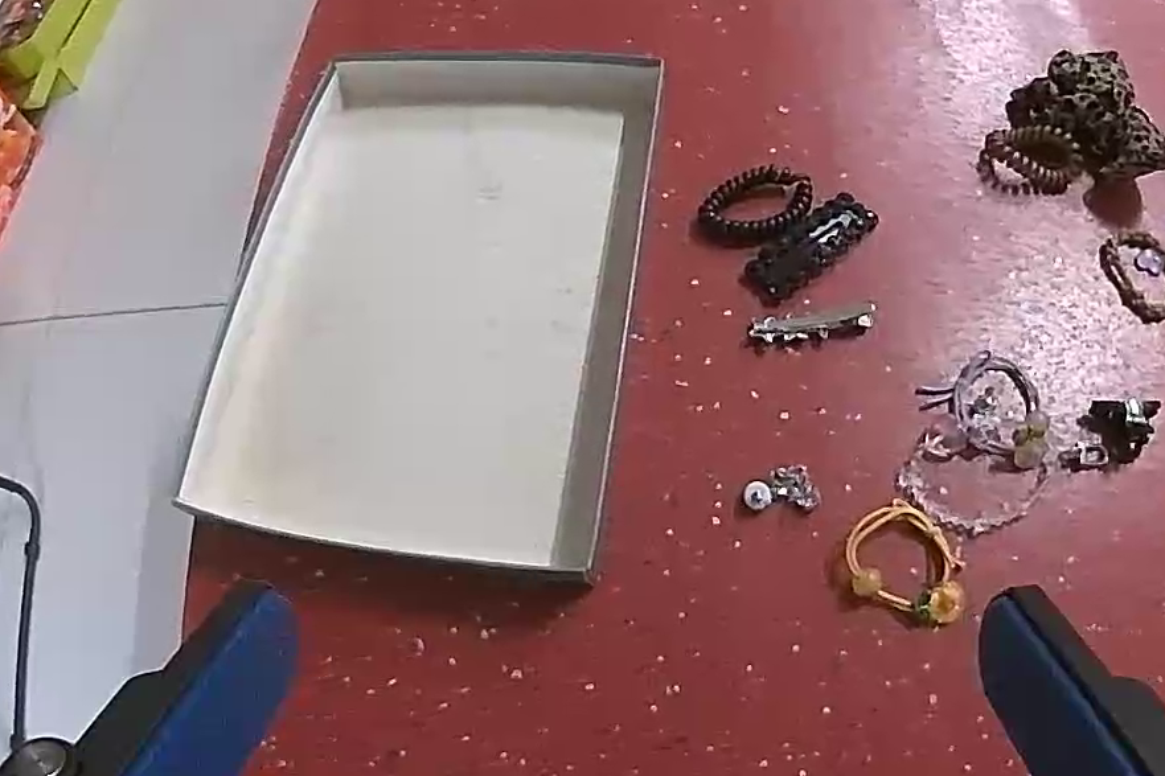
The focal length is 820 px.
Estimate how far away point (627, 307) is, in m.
0.412
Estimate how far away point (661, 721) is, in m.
0.327
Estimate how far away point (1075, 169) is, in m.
0.430
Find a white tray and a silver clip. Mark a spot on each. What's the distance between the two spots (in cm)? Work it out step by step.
White tray: pixel (422, 341), depth ≈ 41.0 cm
Silver clip: pixel (774, 329), depth ≈ 40.1 cm
Difference across the image ≈ 17.9 cm
Depth difference = 41.0 - 40.1 = 0.9 cm
Total distance = sqrt(difference across the image^2 + depth difference^2) = sqrt(17.9^2 + 0.9^2) = 17.9 cm
